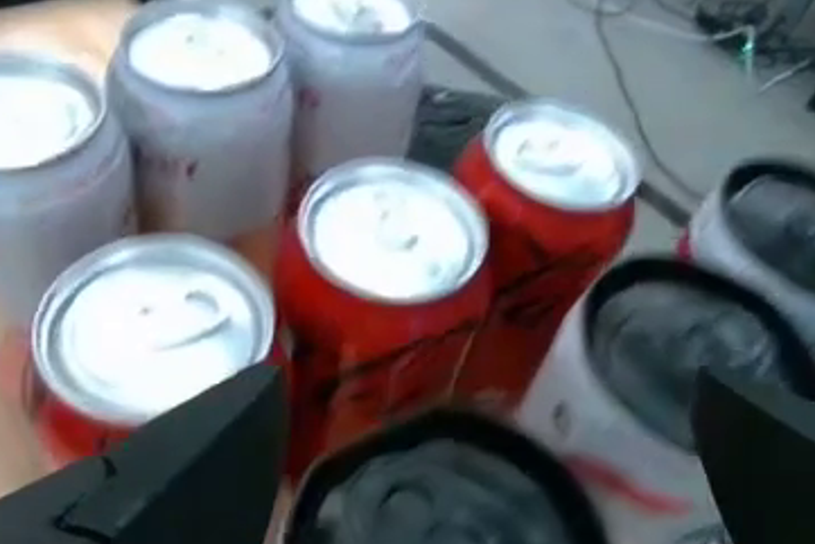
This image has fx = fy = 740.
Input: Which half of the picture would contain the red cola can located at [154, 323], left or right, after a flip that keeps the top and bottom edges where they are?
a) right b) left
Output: a)
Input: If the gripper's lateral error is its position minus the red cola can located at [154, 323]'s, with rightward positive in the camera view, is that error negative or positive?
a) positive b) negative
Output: a)
